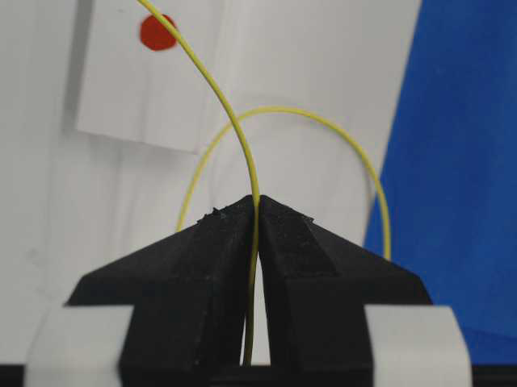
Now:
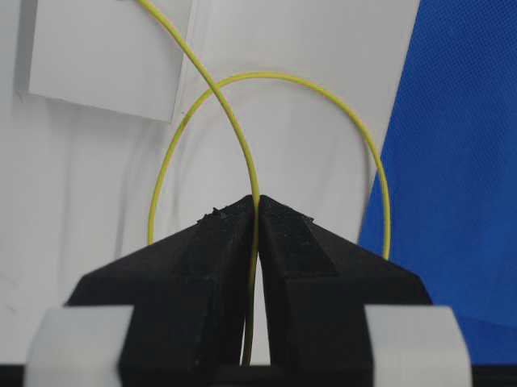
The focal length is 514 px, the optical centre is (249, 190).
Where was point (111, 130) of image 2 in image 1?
[146, 159]
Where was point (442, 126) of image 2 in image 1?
[433, 152]
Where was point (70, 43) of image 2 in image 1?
[115, 87]
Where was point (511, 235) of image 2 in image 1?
[499, 246]
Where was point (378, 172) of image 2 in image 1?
[378, 192]
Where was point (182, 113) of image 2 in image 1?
[207, 145]
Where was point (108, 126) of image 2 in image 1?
[143, 157]
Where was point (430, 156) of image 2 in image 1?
[423, 177]
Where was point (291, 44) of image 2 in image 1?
[299, 84]
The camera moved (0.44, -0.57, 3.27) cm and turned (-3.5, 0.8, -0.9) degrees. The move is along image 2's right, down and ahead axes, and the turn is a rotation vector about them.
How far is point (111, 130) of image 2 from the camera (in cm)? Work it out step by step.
Match in image 1: (146, 159)
Lens distortion: small
Without the rotation = (146, 159) rotated by (3.5, -0.8, 0.9) degrees = (139, 126)
Disparity in x = 139 − 111 = 28 px
Pixels from centre = 139 − 249 = -110 px
Depth = (focal length × move right − pixels from centre × move ahead) / disparity = (514 × 0.44 − (-110) × 3.27) / 28 = (226.16 − (-359.7)) / 28 = 585.86 / 28 = 20.9 cm
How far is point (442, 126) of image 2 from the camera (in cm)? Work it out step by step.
Match in image 1: (433, 152)
Lens distortion: small
Without the rotation = (433, 152) rotated by (3.5, -0.8, 0.9) degrees = (427, 123)
Disparity in x = 427 − 442 = -15 px
Pixels from centre = 427 − 249 = 178 px
Depth = (focal length × move right − pixels from centre × move ahead) / disparity = (514 × 0.44 − 178 × 3.27) / (-15) = (226.16 − 582.06) / (-15) = -355.9 / (-15) = 23.7 cm
